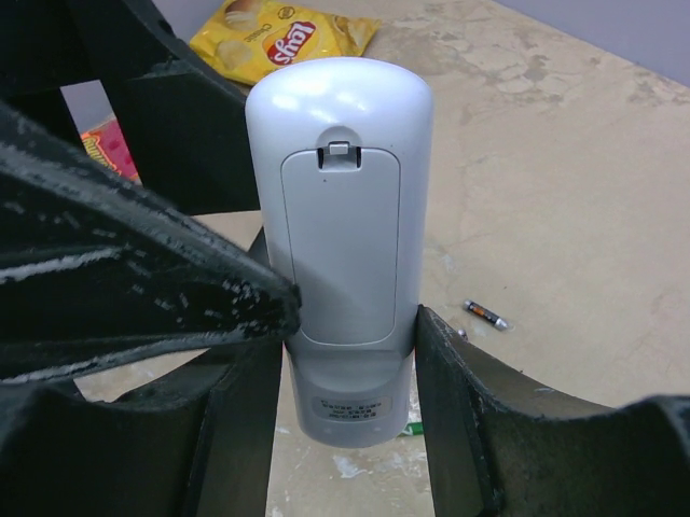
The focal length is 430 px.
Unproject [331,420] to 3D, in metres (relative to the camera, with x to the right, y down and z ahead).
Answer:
(-0.007, 0.053, 0.143)

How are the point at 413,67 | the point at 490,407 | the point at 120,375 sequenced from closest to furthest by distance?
the point at 490,407, the point at 120,375, the point at 413,67

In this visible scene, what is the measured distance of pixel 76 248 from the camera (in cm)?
7.6

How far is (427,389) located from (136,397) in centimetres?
7.5

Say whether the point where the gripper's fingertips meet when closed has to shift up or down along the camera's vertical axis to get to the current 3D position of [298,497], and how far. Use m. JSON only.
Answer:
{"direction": "down", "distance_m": 0.176}

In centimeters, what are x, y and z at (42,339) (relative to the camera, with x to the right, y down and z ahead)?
(-6.4, 1.5, 8.6)

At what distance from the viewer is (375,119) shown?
0.092 m

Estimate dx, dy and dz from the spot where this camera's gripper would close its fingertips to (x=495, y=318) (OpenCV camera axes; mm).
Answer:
(131, 31, 238)

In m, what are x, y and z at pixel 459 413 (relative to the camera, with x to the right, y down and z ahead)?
(0.021, 0.029, 0.083)

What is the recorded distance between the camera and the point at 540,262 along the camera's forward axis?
415 millimetres

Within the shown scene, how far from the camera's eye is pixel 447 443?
0.093 m

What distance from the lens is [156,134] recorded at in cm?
14.5

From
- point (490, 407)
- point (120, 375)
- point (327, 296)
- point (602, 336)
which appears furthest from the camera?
point (120, 375)

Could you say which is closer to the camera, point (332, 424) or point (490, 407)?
point (490, 407)

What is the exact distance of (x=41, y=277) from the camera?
79 mm

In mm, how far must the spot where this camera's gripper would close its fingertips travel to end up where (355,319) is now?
27

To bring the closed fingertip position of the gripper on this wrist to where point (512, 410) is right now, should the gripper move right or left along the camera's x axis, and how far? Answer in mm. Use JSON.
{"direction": "right", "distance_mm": 23}

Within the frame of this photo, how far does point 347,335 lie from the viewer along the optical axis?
0.125 metres

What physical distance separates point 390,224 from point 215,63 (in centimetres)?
55.0

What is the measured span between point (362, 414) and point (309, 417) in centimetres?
1.9

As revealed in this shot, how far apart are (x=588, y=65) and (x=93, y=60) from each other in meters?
0.566

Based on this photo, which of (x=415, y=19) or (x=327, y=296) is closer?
(x=327, y=296)

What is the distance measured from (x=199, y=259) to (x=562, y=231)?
1.390 feet

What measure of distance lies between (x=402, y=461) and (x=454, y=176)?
0.296 metres

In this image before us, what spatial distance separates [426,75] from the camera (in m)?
0.541

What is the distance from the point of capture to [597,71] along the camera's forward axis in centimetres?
51.1

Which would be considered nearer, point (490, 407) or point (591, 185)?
point (490, 407)
